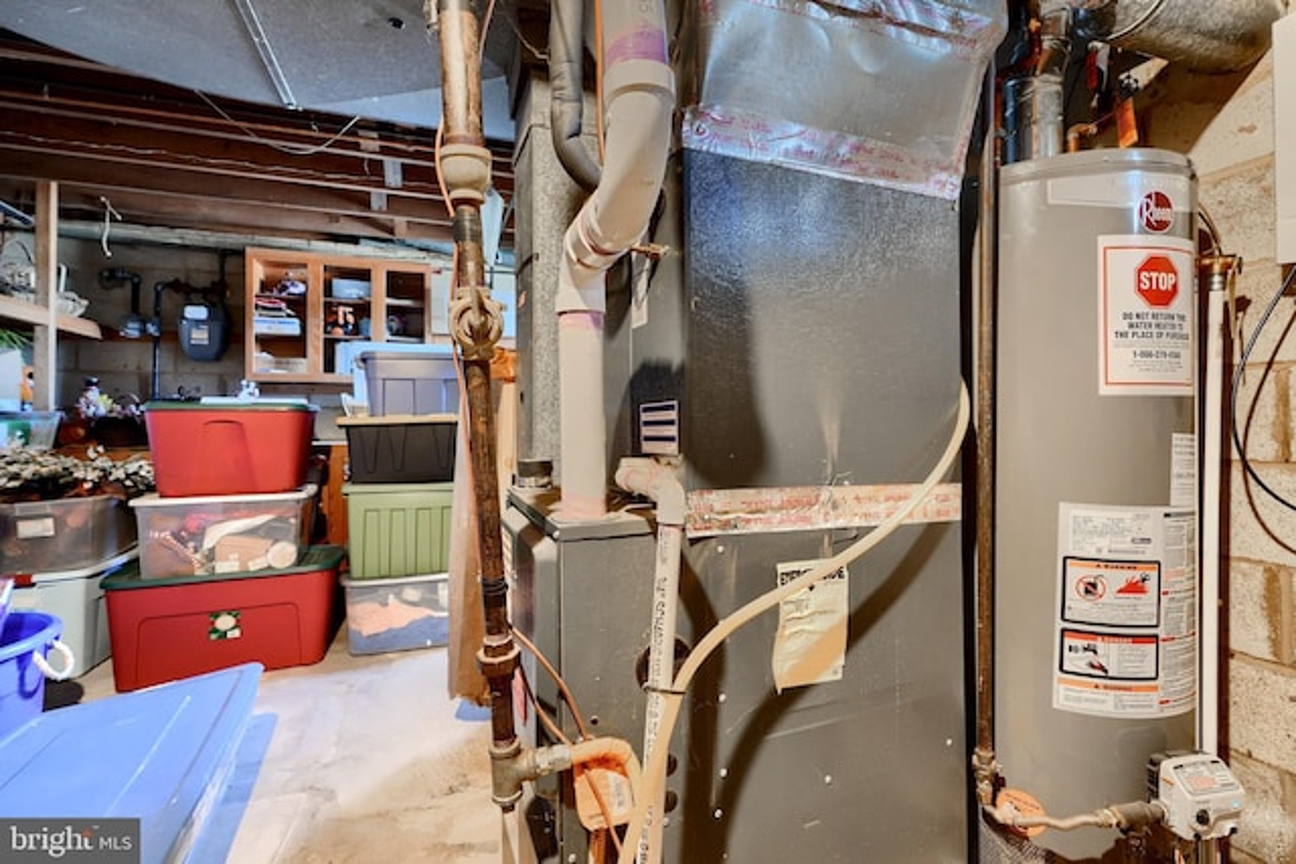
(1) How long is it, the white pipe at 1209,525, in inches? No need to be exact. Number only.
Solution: 34
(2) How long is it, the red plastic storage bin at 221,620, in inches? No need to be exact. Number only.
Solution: 33
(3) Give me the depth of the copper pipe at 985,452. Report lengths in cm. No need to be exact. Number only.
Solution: 121
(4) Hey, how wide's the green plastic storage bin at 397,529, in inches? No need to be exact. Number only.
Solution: 16
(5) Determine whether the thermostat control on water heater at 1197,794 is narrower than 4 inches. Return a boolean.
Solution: false
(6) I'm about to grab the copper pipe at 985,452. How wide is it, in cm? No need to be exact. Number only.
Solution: 2
